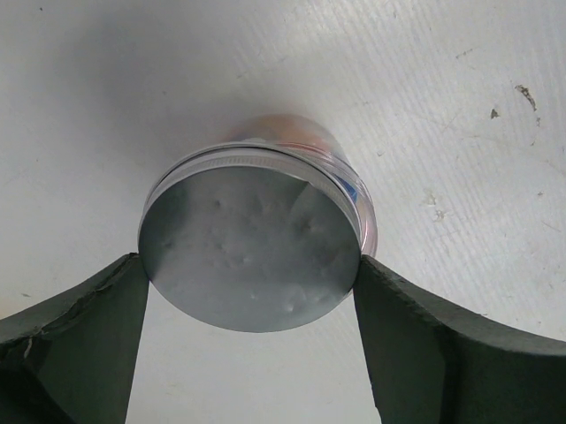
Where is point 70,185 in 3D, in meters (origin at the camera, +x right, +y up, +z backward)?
(-0.119, 0.015, -0.207)

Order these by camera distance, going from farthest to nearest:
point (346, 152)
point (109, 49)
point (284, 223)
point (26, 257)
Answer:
point (26, 257) > point (346, 152) > point (109, 49) > point (284, 223)

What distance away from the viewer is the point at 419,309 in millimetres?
92

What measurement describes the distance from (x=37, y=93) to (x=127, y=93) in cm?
4.5

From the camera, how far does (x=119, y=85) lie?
0.183 metres

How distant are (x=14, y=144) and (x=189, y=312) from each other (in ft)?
0.455

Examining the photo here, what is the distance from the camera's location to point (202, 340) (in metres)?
0.269

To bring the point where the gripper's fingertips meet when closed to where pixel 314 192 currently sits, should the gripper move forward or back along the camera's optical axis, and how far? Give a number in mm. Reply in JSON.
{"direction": "back", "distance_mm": 27}

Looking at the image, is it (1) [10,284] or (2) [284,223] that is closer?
(2) [284,223]

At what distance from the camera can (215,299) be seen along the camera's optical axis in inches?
5.64

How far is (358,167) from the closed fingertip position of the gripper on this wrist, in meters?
0.093

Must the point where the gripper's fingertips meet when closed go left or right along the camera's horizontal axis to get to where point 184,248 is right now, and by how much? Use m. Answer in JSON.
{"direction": "left", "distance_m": 0.022}

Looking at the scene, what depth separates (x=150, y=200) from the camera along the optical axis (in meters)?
0.127

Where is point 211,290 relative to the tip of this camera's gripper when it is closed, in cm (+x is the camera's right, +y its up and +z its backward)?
(-1.5, -0.9, 0.8)

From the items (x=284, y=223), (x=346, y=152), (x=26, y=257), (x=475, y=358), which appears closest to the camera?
(x=475, y=358)

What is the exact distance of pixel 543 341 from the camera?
0.072 m

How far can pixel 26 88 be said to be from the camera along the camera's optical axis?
0.181 metres

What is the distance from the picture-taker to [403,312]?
0.099m

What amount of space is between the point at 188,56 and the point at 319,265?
117 millimetres

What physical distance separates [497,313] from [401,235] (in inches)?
3.89

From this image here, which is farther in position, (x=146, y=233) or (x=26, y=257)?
(x=26, y=257)

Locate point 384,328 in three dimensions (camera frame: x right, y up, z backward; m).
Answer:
(0.029, -0.034, -0.113)

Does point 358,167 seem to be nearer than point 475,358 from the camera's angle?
No

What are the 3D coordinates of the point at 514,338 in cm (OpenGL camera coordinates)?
(4.2, -2.3, -7.3)

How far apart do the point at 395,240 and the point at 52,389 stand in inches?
7.83

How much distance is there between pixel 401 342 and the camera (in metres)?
0.101

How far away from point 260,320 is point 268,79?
0.113m
